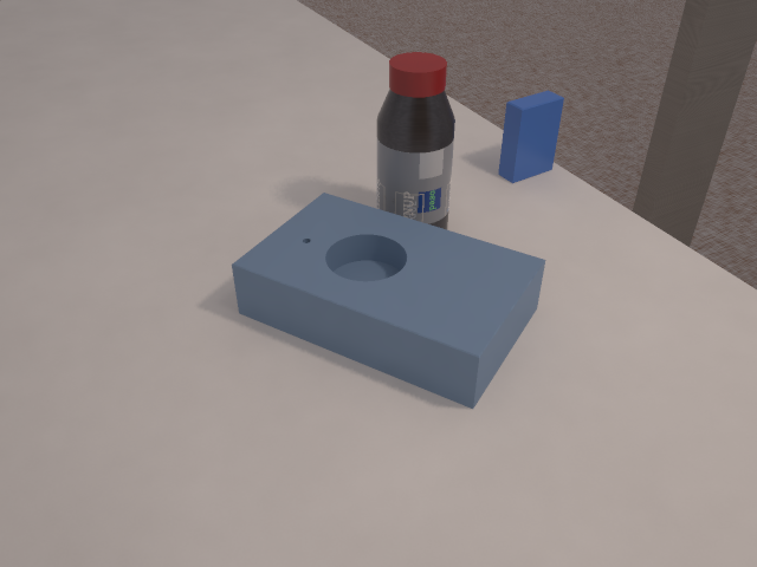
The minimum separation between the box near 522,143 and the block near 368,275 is 11.6 centimetres.
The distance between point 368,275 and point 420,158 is 6.9 centimetres.
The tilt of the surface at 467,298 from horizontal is 0 degrees.
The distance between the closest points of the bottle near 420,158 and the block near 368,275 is 1.5 centimetres.
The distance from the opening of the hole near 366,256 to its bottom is 1.7 centimetres.
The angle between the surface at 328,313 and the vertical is 0 degrees.
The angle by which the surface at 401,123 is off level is 67 degrees.
